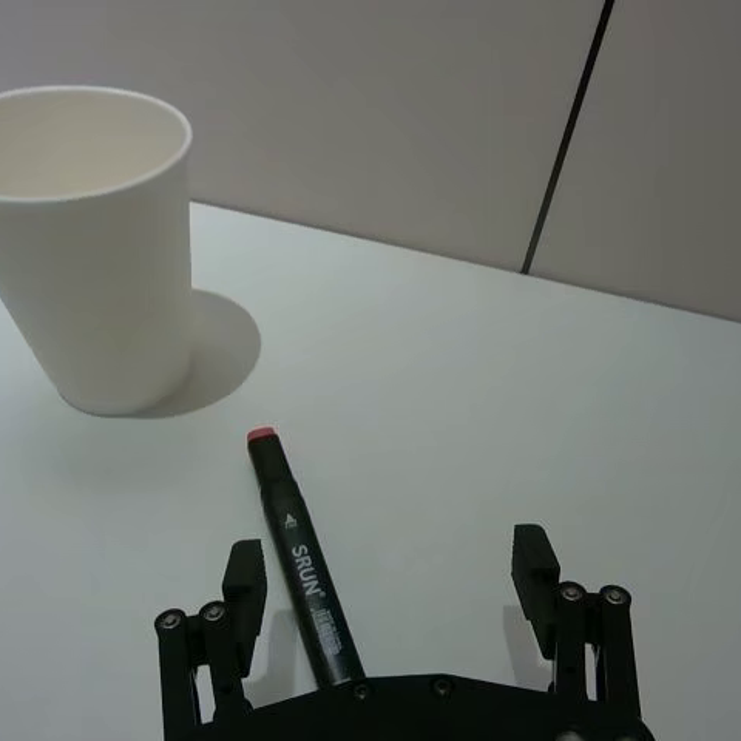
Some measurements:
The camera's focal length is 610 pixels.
<question>What's the biggest dimension of the pen holder at column 77, row 263 (cm)?</question>
<answer>14.8</answer>
<question>What's the range from the camera to the pen holder at column 77, row 263 (cm)?</question>
<answer>21.6</answer>
